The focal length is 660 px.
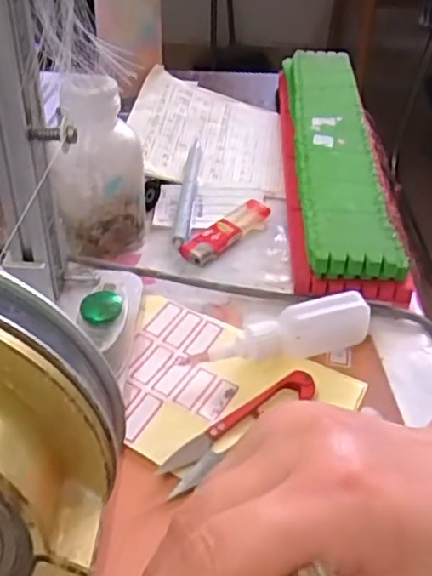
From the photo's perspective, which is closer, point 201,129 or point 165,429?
point 165,429

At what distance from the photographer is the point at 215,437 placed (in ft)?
1.186

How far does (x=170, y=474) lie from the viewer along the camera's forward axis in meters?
0.350

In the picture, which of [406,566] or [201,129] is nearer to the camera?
[406,566]

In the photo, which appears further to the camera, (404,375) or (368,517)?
(404,375)

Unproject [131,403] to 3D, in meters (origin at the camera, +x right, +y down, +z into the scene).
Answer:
(-0.048, 0.064, 0.380)

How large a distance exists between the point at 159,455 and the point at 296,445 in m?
0.159

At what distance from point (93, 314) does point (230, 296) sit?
0.117 metres

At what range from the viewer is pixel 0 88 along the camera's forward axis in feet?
1.035

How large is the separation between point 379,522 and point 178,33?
1.699 m

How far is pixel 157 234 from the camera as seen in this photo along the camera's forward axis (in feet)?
1.631

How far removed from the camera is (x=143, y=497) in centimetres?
34.3

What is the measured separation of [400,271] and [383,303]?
0.078ft

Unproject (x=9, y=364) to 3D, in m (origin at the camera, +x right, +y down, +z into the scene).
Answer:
(-0.050, 0.018, 0.161)

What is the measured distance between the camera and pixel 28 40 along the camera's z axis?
1.028 ft

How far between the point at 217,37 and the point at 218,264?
1.457m

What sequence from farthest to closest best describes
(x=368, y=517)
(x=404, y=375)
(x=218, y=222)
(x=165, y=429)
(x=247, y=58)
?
(x=247, y=58) → (x=218, y=222) → (x=404, y=375) → (x=165, y=429) → (x=368, y=517)

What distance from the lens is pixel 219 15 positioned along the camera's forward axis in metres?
1.716

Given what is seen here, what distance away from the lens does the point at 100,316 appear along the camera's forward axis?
1.189ft

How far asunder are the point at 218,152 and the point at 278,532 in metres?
0.437

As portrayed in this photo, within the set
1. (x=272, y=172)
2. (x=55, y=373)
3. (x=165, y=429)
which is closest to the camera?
(x=55, y=373)

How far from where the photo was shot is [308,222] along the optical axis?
1.509 feet

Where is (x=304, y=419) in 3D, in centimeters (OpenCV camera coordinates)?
(2.8, 4.2, 22.3)
